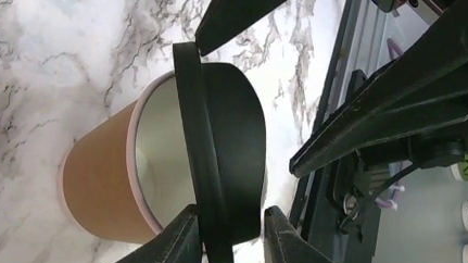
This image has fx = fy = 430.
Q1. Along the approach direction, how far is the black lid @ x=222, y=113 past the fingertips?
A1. 0.021 metres.

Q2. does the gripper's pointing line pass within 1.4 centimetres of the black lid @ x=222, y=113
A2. No.

